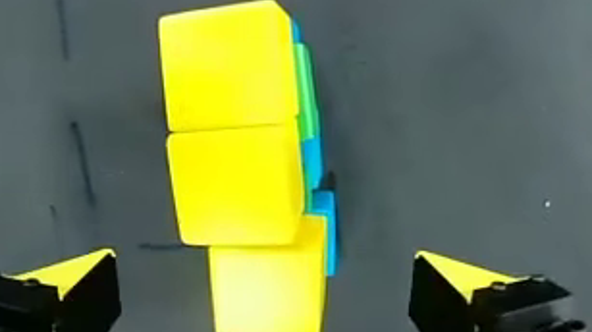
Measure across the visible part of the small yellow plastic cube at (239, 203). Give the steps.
Actual size ≈ 2.9 cm
Edge pixels: (230, 130), (245, 243)
Size in pixels = sqrt((245 - 230)^2 + (243 - 130)^2) = 114 px
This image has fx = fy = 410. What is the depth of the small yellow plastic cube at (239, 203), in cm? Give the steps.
Distance from the camera = focal length * actual size / size in pixels = 410 * 2.9 / 114 = 10.4 cm
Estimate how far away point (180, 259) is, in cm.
20.2
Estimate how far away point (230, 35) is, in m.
0.096
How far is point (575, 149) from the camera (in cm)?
15.9
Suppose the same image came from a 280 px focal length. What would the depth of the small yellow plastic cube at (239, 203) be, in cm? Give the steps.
Distance from the camera = focal length * actual size / size in pixels = 280 * 2.9 / 114 = 7.1 cm
